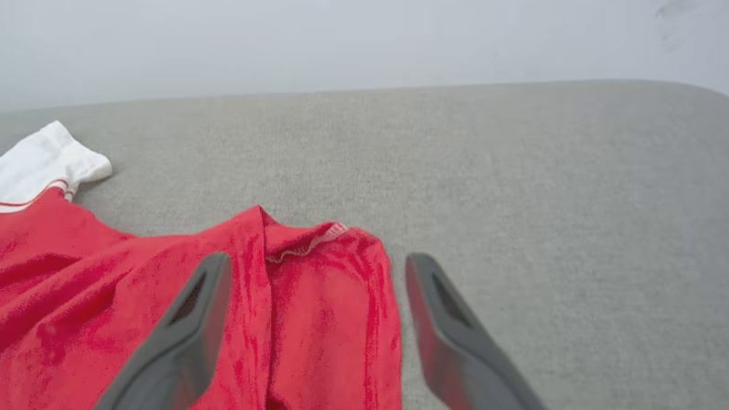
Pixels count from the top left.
dist point <151, 406> to point <254, 396> in centimeters? Just the number. Answer: 13.5
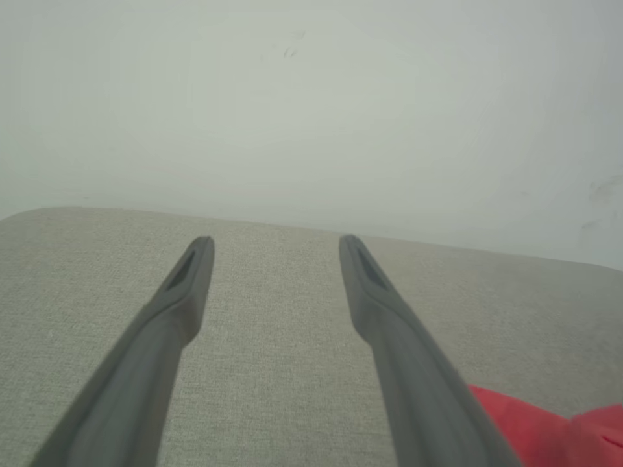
dist point <246, 21> to point <498, 298> in centimeters? Just the number. Answer: 56.0
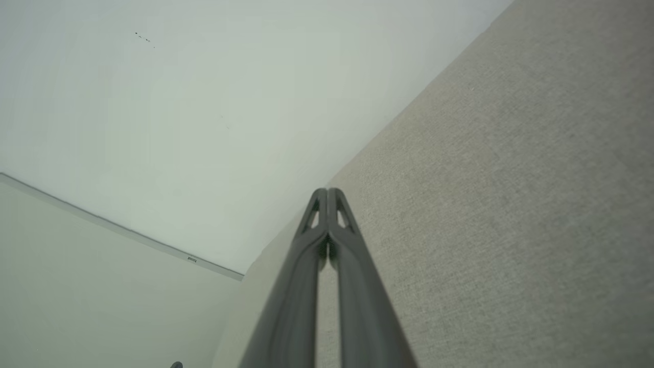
dist point <561, 233> to point <425, 341> in centimeters? Just the number. Answer: 11.9
